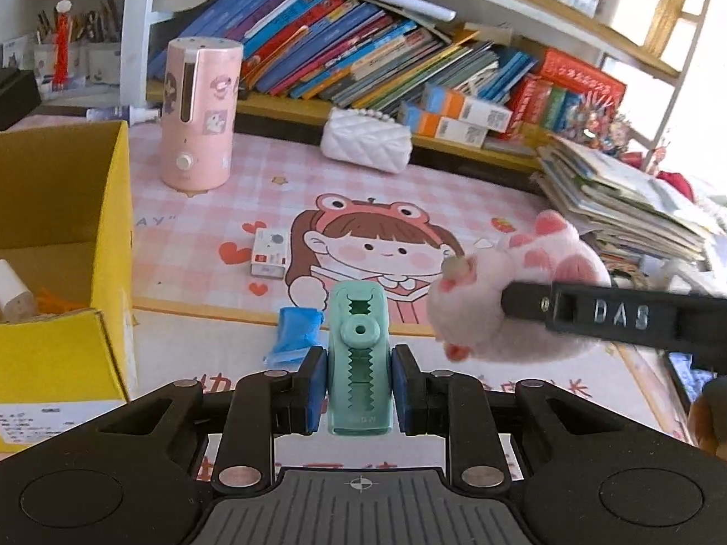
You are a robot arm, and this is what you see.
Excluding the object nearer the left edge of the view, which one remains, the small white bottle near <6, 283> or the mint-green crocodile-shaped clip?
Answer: the mint-green crocodile-shaped clip
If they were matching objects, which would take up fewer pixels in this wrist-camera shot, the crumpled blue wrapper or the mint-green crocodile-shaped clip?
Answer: the crumpled blue wrapper
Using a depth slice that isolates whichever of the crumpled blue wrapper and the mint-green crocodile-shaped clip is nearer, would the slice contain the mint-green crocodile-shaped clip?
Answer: yes
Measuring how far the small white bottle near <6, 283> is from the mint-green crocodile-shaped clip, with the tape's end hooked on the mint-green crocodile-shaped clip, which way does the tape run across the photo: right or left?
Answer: left
